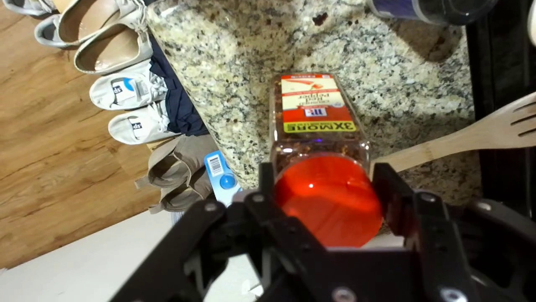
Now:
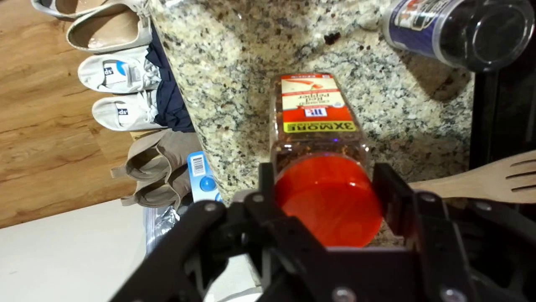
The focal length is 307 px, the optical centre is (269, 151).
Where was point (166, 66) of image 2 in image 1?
[170, 75]
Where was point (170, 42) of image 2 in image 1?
[170, 49]
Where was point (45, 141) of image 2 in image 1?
[69, 166]
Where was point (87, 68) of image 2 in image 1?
[97, 89]
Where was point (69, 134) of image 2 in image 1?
[90, 156]
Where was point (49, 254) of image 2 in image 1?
[90, 272]
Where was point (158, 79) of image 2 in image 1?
[164, 89]
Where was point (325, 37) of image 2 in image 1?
[314, 18]
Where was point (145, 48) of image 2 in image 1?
[147, 61]
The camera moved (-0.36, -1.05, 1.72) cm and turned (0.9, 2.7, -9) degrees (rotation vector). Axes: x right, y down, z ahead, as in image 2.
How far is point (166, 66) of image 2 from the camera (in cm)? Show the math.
In image 1: (170, 75)
Lens distortion: small
Corrected for the turn = (170, 75) rotated by (-0.9, -2.7, 9) degrees = (167, 63)
Disparity in y = 63 - 66 = -3 px, too small to triangulate
Depth ≈ 60.2 cm
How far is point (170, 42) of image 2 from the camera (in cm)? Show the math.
In image 1: (170, 49)
Lens distortion: small
Corrected for the turn = (170, 49) rotated by (-0.9, -2.7, 9) degrees = (172, 37)
Disparity in y = 37 - 42 = -5 px, too small to triangulate
Depth ≈ 26.7 cm
